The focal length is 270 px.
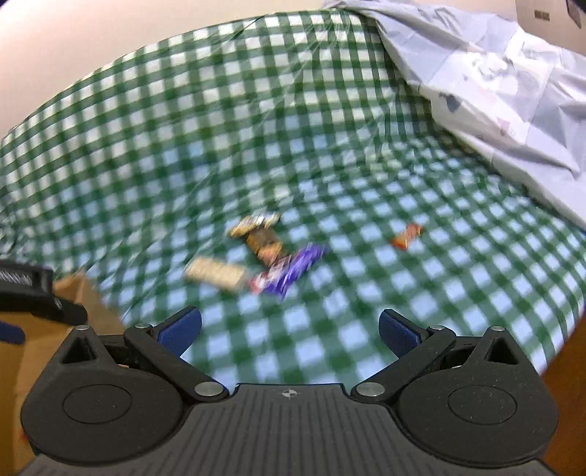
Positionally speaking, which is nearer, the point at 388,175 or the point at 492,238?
the point at 492,238

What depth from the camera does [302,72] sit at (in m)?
0.556

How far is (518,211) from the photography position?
427 mm

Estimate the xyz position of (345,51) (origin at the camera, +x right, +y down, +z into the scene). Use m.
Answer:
(0.140, -0.494, 0.564)

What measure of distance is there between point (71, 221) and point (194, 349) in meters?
0.487

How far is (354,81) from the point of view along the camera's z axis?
0.599 meters

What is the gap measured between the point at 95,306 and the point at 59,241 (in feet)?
1.251

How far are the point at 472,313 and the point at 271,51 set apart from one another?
0.653m

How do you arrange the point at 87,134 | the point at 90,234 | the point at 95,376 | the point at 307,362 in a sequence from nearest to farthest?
the point at 95,376 < the point at 307,362 < the point at 87,134 < the point at 90,234

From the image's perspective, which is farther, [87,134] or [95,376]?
[87,134]

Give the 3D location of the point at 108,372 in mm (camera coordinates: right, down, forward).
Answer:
(-47, 33, 54)

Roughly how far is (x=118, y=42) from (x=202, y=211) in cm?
54.4

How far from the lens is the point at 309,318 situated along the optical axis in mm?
360

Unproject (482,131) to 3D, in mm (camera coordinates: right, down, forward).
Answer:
(482, -286, 522)

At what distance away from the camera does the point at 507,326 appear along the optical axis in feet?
0.900

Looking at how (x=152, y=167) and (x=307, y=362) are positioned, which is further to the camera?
(x=152, y=167)

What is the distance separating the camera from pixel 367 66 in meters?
0.593

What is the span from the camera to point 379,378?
6.2 cm

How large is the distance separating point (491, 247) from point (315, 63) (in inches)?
21.88

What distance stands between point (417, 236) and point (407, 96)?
0.467 metres

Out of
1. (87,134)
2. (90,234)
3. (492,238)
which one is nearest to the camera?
(492,238)

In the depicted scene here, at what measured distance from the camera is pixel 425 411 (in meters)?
0.045

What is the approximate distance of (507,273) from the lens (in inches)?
13.15
